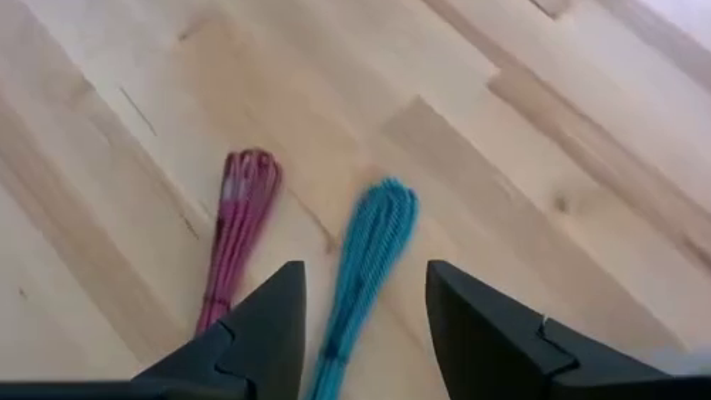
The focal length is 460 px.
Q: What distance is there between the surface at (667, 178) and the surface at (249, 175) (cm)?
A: 21.6 cm.
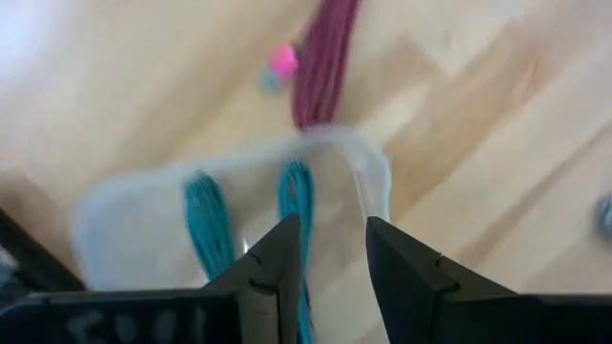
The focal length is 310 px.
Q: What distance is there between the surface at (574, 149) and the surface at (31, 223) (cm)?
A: 37.4 cm.
